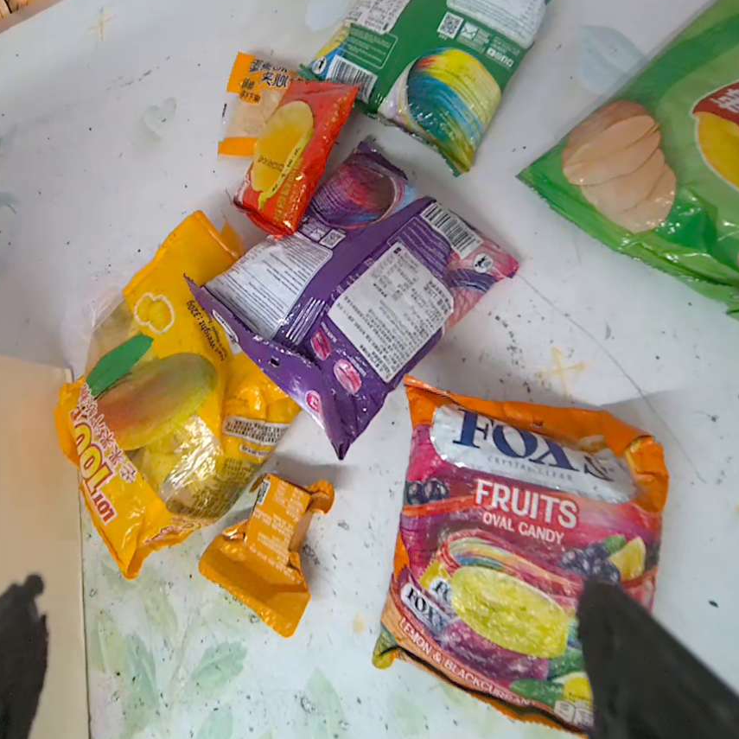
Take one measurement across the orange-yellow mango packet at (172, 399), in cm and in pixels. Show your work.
Physical size ~ 13.5 cm
Opposite edges: (91, 341), (261, 462)
Size in pixels = sqrt((261 - 91)**2 + (462 - 341)**2) = 209 px
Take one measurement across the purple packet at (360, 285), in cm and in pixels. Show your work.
Physical size ~ 13.7 cm
Opposite edges: (265, 372), (446, 209)
Size in pixels = sqrt((446 - 265)**2 + (372 - 209)**2) = 244 px
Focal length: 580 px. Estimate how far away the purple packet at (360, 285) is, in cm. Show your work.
Depth = focal length * physical size / size in pixels = 580 * 13.7 / 244 = 32.6 cm
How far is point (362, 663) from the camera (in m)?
0.323
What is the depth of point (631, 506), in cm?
25.8
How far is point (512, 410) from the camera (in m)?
0.300
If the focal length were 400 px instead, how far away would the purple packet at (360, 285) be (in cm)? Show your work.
Depth = focal length * physical size / size in pixels = 400 * 13.7 / 244 = 22.5 cm
